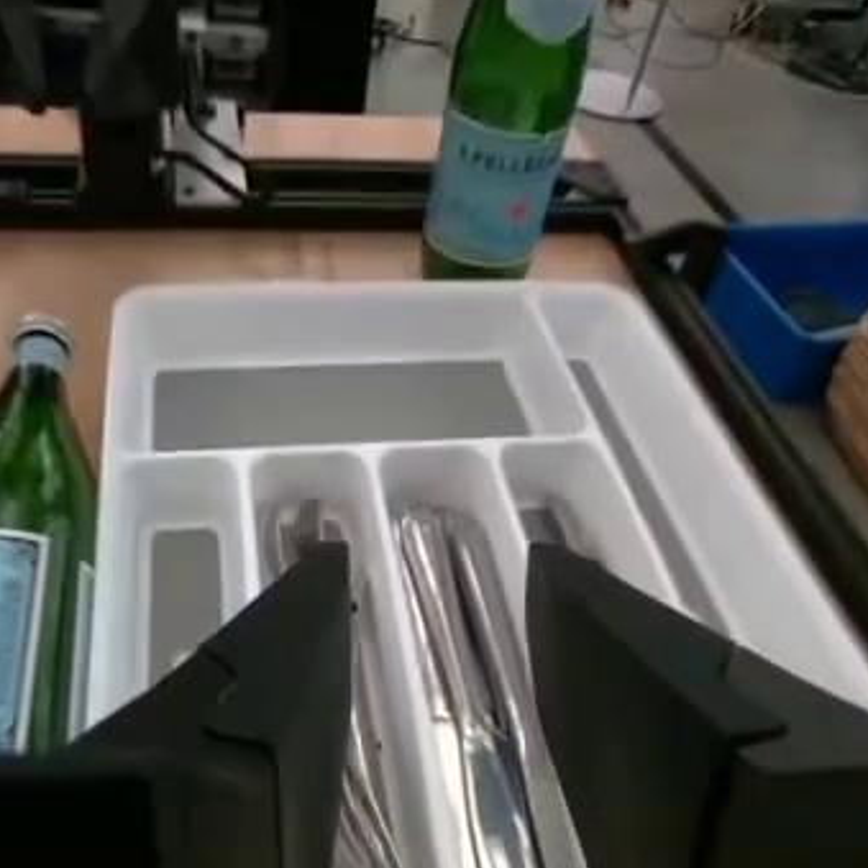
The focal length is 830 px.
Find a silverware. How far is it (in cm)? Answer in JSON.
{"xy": [472, 664], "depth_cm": 35.6}
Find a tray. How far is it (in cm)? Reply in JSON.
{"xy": [477, 398], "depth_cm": 49.3}
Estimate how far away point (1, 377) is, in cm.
47.1
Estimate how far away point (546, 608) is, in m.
0.094
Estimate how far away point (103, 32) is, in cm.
34.8
